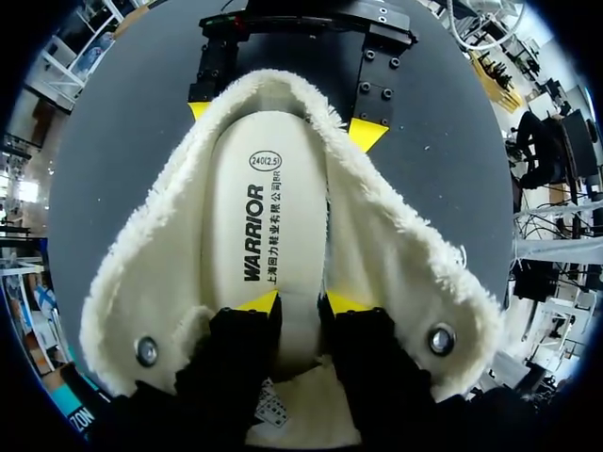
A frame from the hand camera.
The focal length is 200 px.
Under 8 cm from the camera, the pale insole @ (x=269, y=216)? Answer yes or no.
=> No
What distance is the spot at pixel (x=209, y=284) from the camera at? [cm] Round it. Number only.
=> 9
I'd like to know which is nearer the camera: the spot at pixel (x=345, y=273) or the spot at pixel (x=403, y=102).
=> spot at pixel (x=345, y=273)
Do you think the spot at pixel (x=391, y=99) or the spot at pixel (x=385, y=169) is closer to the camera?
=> spot at pixel (x=391, y=99)
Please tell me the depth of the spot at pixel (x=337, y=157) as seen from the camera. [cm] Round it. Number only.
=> 7
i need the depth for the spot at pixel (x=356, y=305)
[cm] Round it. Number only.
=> 9
